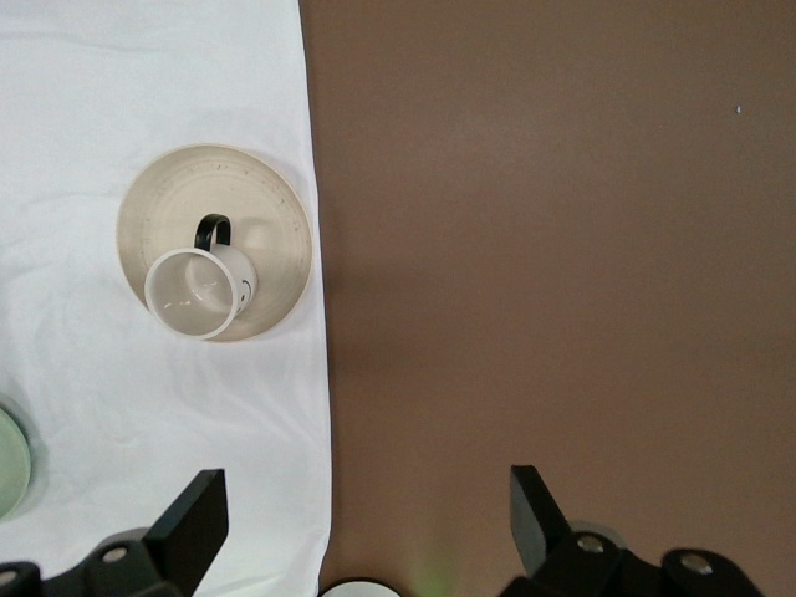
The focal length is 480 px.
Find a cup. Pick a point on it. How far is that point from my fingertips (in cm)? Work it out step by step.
Where the fingertips would meet: pixel (369, 475), depth ≈ 16.4 cm
Cup: pixel (200, 285), depth ≈ 57.7 cm
Ahead = object depth - fingertip depth = 57.7 - 16.4 = 41.3 cm
Right of the fingertips ≈ -23.0 cm
Down from the fingertips ≈ -7.8 cm
Straight-line distance = √(ahead² + right² + down²) = √(41.3² + (-23.0)² + (-7.8)²) = 47.9 cm
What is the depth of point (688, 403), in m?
0.60
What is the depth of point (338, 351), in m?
0.60
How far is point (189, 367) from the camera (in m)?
0.60
